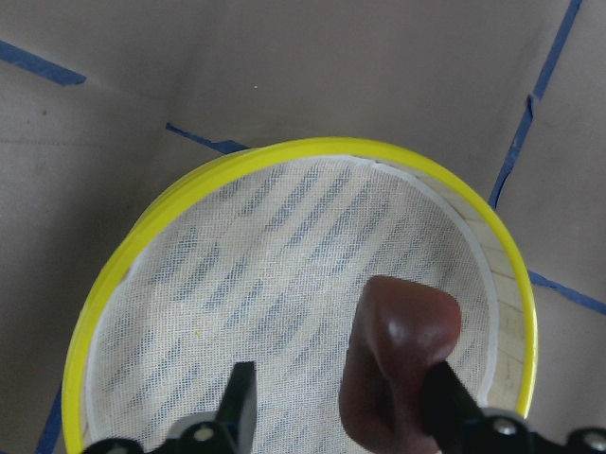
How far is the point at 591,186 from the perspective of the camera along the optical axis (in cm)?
37.0

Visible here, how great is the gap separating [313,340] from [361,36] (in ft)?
0.67

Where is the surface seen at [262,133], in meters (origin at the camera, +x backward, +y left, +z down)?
(-0.290, 0.028, -0.063)

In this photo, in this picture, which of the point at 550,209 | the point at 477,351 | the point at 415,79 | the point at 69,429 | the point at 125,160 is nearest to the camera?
the point at 69,429

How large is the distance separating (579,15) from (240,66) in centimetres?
27.4

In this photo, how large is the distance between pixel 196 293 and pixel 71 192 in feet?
0.39

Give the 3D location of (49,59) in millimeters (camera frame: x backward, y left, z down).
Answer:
(-252, 148, -98)

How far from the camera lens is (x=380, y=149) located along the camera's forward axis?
0.639 feet

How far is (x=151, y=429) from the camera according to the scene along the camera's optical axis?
206 mm

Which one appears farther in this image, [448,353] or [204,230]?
[204,230]

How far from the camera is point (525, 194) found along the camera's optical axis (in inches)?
13.88

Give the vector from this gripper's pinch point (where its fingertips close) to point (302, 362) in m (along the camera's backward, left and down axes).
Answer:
(-0.068, 0.014, 0.012)

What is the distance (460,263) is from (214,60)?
192 mm

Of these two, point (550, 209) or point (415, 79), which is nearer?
point (415, 79)

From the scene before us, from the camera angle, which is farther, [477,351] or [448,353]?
[477,351]

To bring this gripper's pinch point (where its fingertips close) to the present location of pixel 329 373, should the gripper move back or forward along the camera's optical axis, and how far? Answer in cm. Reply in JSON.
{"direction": "forward", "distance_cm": 7.2}

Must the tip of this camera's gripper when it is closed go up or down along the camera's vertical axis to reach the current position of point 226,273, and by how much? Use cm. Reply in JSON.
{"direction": "up", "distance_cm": 3.6}

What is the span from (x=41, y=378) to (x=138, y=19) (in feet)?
0.75

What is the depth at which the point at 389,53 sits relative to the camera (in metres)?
0.31

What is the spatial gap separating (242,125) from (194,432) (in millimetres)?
213

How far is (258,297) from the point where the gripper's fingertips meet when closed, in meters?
0.07

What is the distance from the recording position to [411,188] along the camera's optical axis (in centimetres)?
22.3

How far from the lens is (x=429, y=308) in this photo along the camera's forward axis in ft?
0.49

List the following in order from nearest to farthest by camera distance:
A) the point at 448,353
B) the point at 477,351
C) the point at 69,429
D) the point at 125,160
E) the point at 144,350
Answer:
the point at 448,353, the point at 69,429, the point at 144,350, the point at 477,351, the point at 125,160

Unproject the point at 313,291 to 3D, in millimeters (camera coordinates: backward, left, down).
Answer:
(-225, -4, 32)

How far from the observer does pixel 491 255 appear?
8.98 inches

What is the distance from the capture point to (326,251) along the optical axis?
0.22 m
